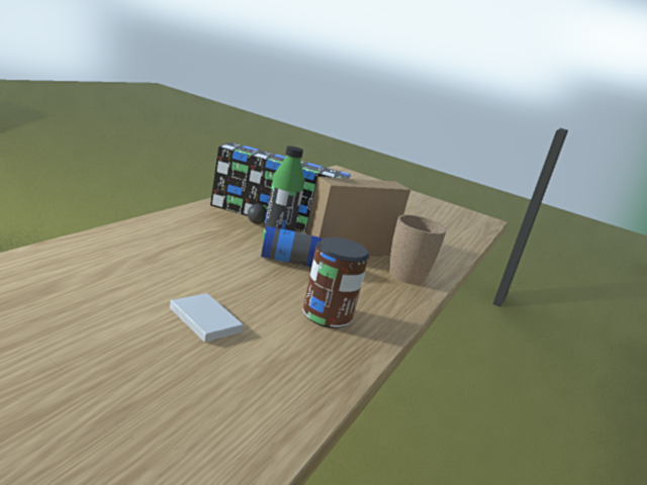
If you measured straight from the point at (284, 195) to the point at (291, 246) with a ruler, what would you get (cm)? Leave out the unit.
10
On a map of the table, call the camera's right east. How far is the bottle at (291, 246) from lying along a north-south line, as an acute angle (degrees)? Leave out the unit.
87
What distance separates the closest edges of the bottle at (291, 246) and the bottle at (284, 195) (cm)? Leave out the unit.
3
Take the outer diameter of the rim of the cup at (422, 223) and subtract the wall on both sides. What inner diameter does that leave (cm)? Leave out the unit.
8
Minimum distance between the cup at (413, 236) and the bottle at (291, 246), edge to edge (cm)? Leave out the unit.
10
